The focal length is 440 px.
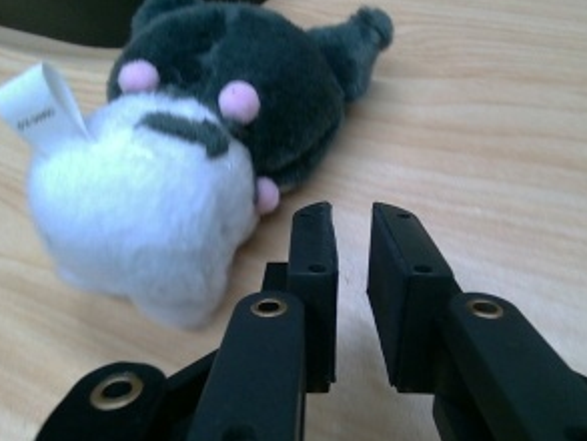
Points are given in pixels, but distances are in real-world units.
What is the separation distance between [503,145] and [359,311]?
83 millimetres

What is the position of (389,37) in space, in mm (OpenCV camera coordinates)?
(35, -66, 155)

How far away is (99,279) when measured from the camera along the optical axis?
0.10 meters

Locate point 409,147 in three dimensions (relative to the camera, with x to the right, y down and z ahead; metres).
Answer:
(0.043, -0.027, 0.157)

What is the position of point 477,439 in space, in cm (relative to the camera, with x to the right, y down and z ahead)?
(2.7, 3.2, 6.2)

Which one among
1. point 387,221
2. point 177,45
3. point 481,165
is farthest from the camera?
point 481,165

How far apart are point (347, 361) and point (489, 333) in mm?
60

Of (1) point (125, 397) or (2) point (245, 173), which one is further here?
(2) point (245, 173)

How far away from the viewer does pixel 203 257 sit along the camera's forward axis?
0.326 feet

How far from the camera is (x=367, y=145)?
16.0 centimetres

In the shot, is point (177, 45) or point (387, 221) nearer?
point (387, 221)

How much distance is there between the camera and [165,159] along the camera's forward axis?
0.10 meters

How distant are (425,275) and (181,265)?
0.05m

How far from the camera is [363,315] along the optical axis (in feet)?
0.41

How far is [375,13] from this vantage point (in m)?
0.15

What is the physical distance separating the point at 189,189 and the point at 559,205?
117mm

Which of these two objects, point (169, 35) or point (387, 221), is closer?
point (387, 221)

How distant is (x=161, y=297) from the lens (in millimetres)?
103

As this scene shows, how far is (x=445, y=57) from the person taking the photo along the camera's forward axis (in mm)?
184

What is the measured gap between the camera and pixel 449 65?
18.1 cm

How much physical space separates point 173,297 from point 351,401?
0.172 ft

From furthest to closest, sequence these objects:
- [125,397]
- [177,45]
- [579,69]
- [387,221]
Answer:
[579,69]
[177,45]
[387,221]
[125,397]
